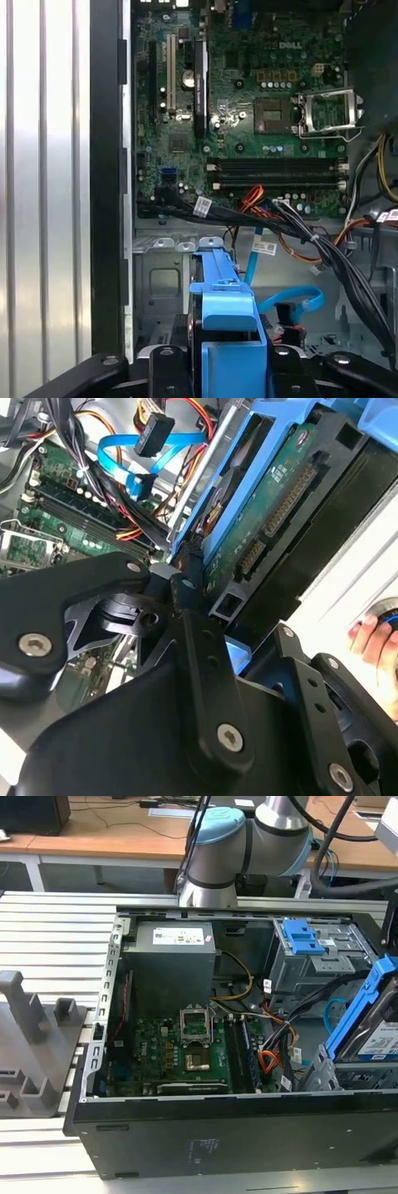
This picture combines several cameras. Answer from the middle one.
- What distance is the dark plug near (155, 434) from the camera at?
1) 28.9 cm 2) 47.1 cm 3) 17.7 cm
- 3
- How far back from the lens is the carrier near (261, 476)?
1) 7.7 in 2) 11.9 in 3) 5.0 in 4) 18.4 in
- 3
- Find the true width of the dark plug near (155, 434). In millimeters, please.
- 14 mm
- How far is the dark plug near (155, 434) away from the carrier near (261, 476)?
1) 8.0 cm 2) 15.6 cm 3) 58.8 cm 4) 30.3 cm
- 1
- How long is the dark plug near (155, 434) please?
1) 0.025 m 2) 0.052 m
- 1
